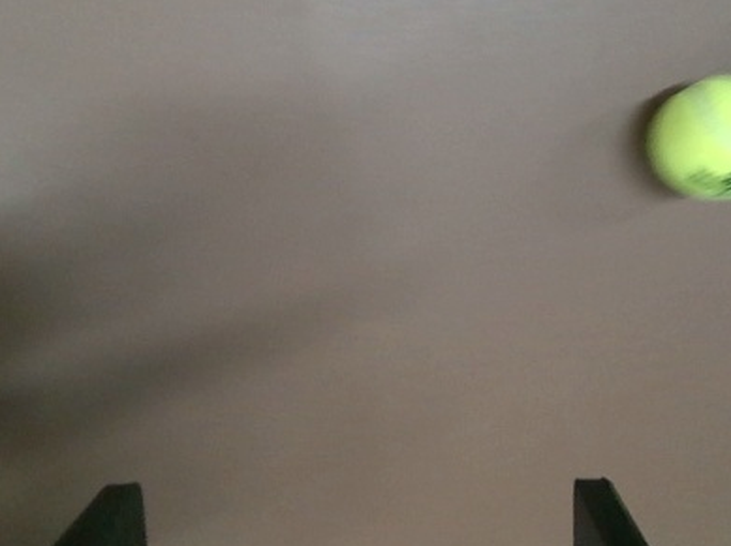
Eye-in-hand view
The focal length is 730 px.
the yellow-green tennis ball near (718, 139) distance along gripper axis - 22.6 cm
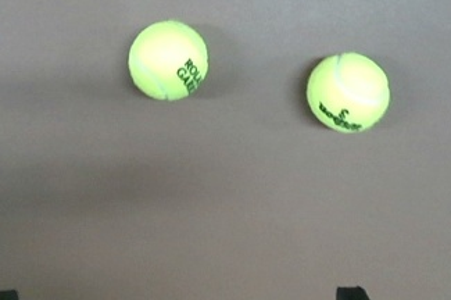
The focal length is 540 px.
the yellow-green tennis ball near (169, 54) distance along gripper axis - 28.0 cm
